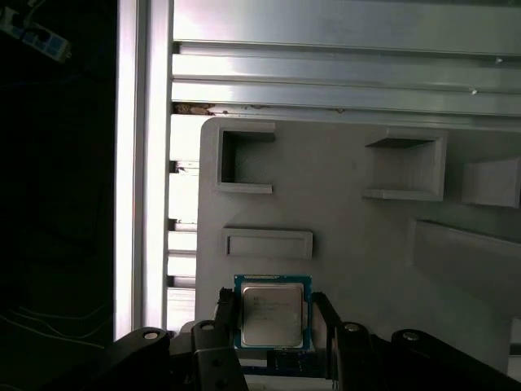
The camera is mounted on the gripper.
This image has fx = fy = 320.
> Next: overall length of the long shallow pocket.
End to end, the long shallow pocket spans about 57 millimetres.
> What's the grasp width for the long shallow pocket?
In reality, the long shallow pocket is 18 millimetres wide.
> How far does the camera sit from the long shallow pocket?
The distance between the lens and the long shallow pocket is 207 millimetres.
> Tell which is farther away: the grey tray or the cpu.
Of the grey tray and the cpu, the more remote from the camera is the grey tray.
